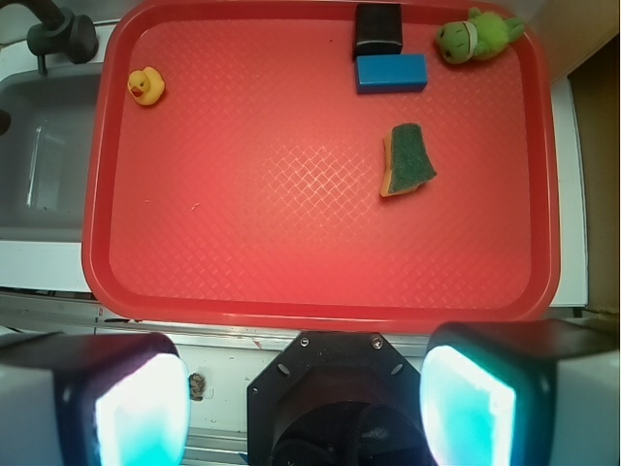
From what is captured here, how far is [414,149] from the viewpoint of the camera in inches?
10.00

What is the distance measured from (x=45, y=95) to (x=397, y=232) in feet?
1.276

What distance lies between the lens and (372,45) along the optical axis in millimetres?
271

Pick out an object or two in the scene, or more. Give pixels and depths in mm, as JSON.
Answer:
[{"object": "green plush toy", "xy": [475, 38], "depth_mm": 256}, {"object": "black block", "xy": [378, 30], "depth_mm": 270}, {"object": "yellow rubber duck", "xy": [147, 86], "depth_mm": 285}, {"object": "flat blue rectangular block", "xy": [392, 73], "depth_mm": 274}, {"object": "red textured plastic tray", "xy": [242, 222], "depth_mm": 287}]

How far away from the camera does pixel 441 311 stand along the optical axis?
27.2 centimetres

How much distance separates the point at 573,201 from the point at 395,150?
7.38 inches

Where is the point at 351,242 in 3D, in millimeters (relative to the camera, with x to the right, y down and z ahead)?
(50, 4, 281)

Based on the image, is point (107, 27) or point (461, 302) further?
point (107, 27)

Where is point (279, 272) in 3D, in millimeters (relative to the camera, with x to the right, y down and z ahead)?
(-13, 30, 282)

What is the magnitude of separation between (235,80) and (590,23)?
29.7 cm

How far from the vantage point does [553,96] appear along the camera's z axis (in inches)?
11.26

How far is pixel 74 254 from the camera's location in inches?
11.88

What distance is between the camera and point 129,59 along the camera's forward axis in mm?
305

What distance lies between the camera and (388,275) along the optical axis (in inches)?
10.95

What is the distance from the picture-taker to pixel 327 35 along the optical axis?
11.70 inches

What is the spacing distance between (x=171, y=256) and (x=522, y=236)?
1.037 feet
